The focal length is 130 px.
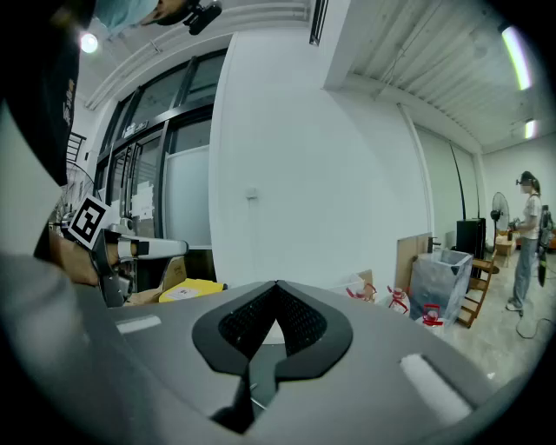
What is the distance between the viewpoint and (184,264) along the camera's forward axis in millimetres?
1150

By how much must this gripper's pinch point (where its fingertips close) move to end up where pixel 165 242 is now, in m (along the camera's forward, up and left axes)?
(0.045, 0.020, 0.151)

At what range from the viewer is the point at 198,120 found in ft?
4.76

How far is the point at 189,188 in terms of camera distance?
137.8 cm

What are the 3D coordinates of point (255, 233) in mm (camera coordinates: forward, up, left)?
(1020, -115, 168)

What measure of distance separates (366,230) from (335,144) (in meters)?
0.80

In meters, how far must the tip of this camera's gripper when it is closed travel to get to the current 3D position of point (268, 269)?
0.97

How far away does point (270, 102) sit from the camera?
1.04 m

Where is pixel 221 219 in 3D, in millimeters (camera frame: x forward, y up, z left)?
(1028, -6, 460)

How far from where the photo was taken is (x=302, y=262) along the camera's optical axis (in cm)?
100.3

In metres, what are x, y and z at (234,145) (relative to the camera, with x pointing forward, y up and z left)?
(1.038, 0.646, 0.379)

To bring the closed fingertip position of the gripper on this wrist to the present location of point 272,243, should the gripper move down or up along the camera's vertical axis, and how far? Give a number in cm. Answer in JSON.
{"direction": "down", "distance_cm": 14.3}

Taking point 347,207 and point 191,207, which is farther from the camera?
point 191,207

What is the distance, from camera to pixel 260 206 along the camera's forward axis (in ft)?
3.36

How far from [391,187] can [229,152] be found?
152.9cm

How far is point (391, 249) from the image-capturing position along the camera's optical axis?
0.99m

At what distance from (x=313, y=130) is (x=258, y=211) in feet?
2.85

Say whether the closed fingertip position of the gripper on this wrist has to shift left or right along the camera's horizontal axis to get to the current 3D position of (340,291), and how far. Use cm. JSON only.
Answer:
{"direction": "right", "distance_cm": 44.3}

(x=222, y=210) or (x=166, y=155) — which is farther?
(x=166, y=155)

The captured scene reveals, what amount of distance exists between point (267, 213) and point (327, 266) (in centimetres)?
65.1

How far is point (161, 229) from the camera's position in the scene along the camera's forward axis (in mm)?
1346

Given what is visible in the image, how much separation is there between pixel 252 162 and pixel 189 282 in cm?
109.5

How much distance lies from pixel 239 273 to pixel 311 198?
0.84 meters

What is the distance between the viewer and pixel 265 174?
1026 millimetres
